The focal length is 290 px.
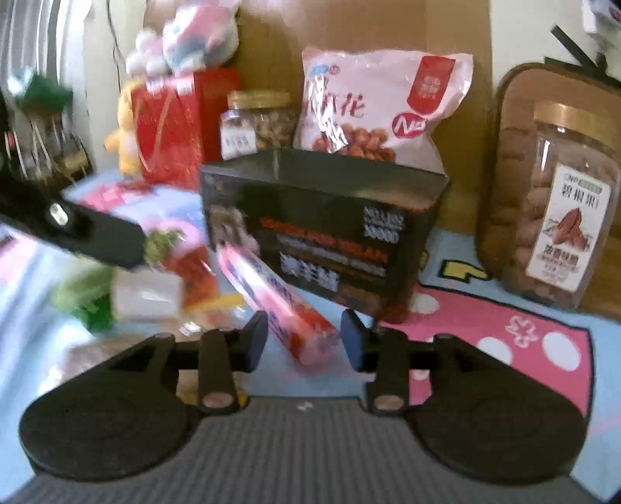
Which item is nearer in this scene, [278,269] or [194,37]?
[278,269]

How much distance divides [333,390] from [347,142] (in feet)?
0.844

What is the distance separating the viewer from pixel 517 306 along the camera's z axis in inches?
7.65

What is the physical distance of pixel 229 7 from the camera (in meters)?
0.373

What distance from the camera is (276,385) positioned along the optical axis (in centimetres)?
14.9

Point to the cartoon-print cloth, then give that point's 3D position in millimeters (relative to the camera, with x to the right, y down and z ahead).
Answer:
[484,333], at (131, 61, 174)

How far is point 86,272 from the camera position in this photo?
165mm

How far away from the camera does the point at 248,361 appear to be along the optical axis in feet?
0.283

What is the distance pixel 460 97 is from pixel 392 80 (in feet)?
0.279

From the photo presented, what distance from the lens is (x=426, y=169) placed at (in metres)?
0.283

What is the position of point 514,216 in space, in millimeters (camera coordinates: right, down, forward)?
(270, -42, 299)

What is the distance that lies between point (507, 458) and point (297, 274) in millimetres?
195

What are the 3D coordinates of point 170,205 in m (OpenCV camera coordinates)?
(-0.198, -0.064, 0.392)

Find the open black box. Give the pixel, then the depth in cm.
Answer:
(321, 232), 19.3 cm

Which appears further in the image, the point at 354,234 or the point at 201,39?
the point at 201,39

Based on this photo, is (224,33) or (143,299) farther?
(224,33)

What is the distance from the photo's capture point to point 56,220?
0.124 metres

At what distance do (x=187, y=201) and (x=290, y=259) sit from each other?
0.860 feet

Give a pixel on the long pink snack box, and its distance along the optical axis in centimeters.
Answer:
(278, 300), 16.1 centimeters

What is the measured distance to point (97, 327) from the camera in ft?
0.552
